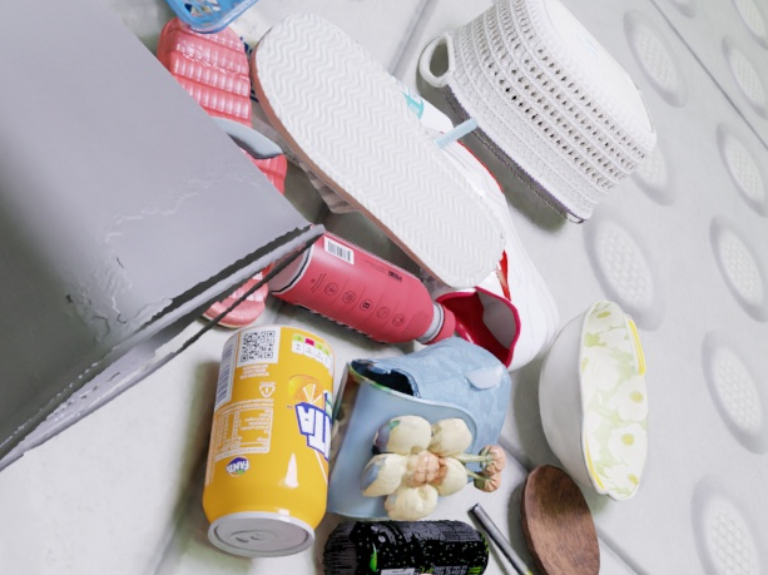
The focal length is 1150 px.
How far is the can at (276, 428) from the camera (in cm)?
77.0
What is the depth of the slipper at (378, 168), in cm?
95.5
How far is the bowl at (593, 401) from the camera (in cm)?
108.3
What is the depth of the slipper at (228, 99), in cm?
84.6
